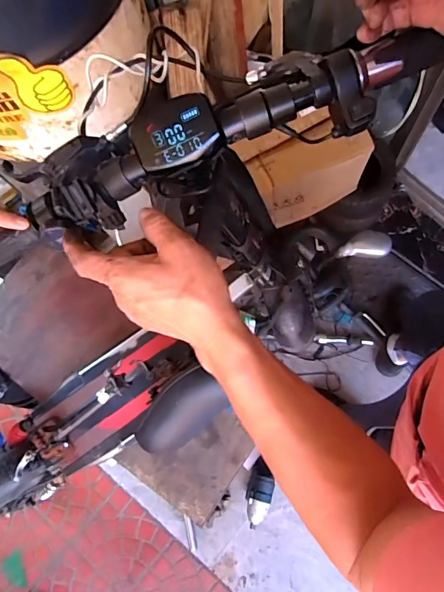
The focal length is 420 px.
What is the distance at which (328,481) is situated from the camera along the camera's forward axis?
1.040 feet

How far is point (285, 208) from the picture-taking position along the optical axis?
117.7 cm

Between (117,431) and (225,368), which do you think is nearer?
(225,368)

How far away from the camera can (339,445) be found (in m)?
0.33

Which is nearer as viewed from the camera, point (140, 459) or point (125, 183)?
point (125, 183)

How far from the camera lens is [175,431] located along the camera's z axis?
797 mm

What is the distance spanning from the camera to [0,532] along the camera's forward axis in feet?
4.68

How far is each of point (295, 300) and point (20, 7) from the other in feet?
2.39

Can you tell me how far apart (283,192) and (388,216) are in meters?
0.50

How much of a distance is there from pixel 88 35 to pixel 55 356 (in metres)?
0.72

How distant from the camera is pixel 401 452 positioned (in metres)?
0.47

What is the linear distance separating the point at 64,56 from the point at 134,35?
7.20 inches

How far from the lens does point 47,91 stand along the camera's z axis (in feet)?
2.87

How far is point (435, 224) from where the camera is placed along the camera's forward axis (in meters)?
1.41

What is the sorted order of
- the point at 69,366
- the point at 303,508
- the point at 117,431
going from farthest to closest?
the point at 69,366 → the point at 117,431 → the point at 303,508

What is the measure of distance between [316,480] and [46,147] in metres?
0.96

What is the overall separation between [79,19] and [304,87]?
24.56 inches

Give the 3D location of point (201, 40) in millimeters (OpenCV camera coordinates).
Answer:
(-42, -624, 1078)

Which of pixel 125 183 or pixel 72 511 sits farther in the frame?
pixel 72 511

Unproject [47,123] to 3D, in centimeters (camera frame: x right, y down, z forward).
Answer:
(-36.3, -36.2, 94.5)

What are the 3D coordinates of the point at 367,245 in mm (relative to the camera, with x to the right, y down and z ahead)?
(505, -164, 1395)

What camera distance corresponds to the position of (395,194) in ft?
4.71

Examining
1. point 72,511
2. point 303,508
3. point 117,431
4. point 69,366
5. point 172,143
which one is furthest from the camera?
point 72,511
